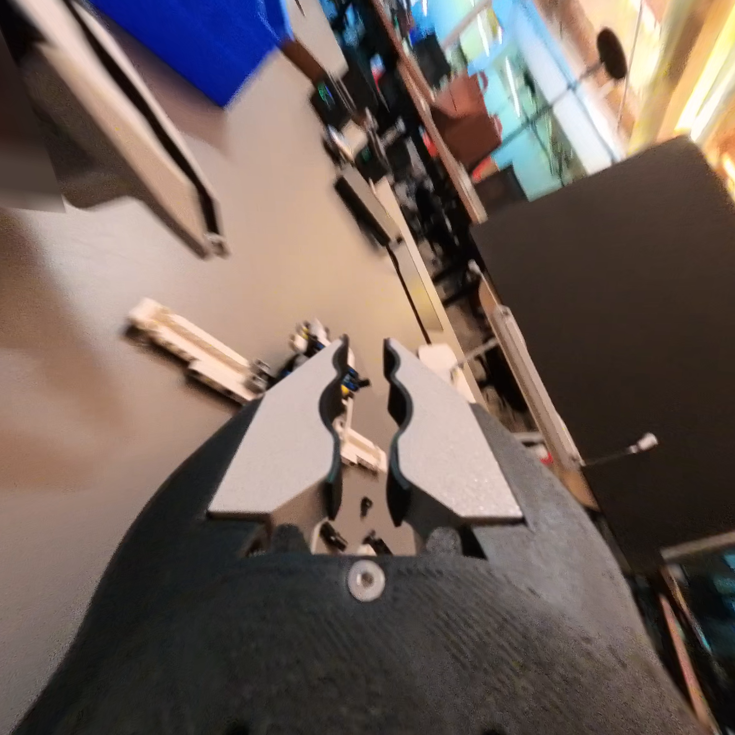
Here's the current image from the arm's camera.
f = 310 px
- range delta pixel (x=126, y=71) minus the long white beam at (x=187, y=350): -66 millimetres.
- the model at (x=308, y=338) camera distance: 227 millimetres.
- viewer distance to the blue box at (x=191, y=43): 284 millimetres.
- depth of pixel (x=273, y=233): 322 millimetres.
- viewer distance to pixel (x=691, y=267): 364 millimetres.
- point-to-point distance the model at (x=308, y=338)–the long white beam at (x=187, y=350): 78 millimetres.
